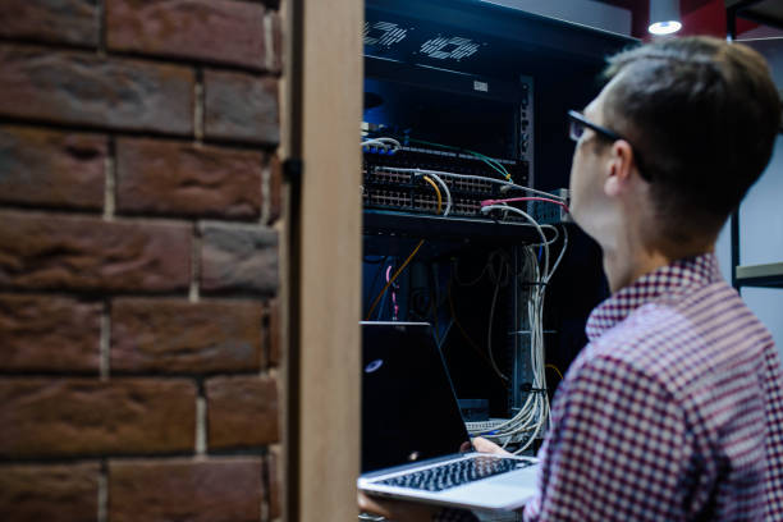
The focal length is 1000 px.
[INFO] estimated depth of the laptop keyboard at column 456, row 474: 167.2 cm
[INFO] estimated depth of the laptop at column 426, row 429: 181.1 cm
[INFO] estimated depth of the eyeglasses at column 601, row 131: 138.9 cm
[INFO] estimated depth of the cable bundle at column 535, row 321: 222.7 cm
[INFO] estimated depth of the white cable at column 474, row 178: 213.8 cm
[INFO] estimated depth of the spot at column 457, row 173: 214.3 cm
